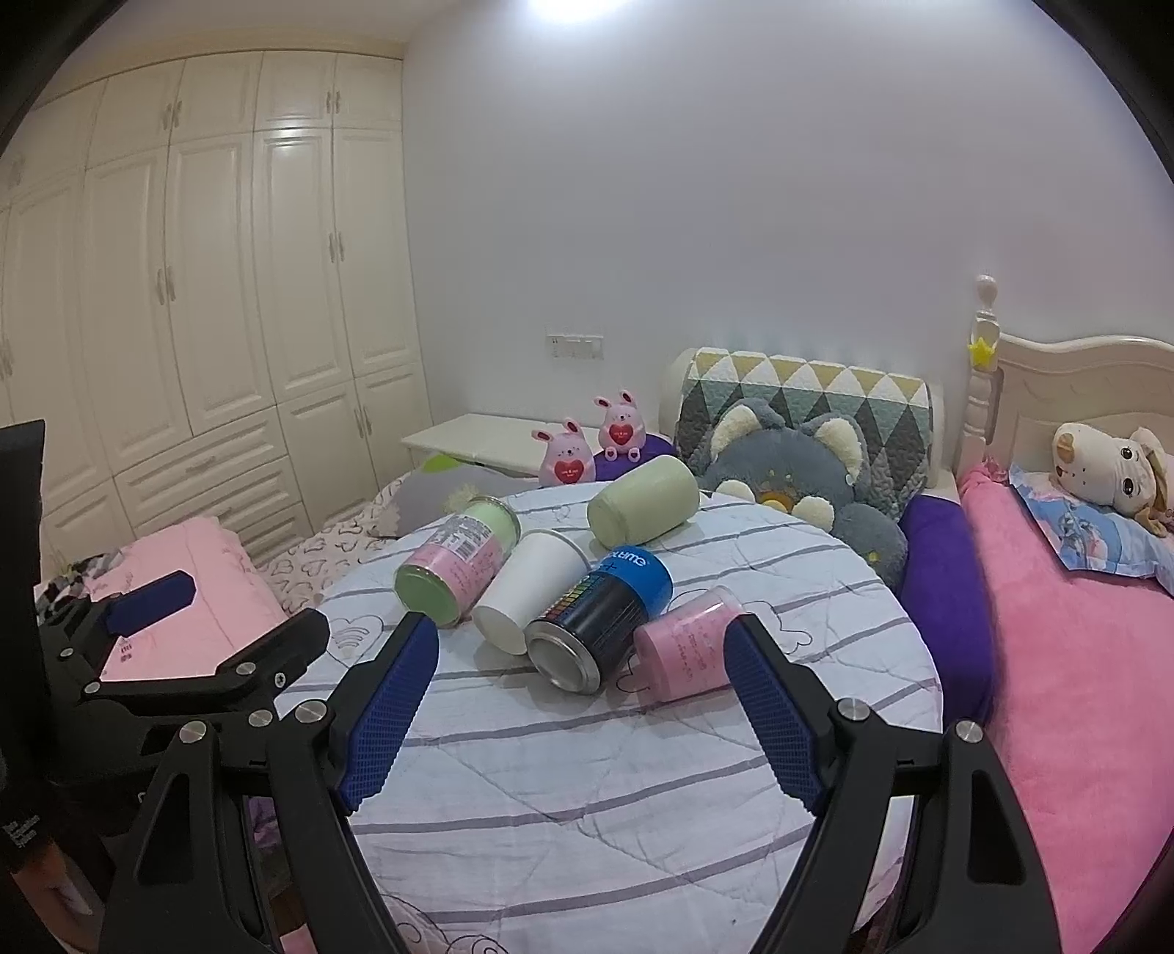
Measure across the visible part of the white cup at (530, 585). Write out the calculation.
Actual size ≈ 10.4 cm
Edge pixels: (487, 641), (567, 538)
Size in the image = √((567 - 487)² + (641 - 538)²) = 130 px
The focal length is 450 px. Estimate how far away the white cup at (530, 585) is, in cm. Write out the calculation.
Distance = focal length × actual size / size in the image = 450 × 10.4 / 130 = 36.0 cm
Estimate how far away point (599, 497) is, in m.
0.46
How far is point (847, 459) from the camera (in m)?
0.85
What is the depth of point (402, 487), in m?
1.42
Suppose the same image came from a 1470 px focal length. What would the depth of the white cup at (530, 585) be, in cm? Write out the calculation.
Distance = focal length × actual size / size in the image = 1470 × 10.4 / 130 = 117.6 cm
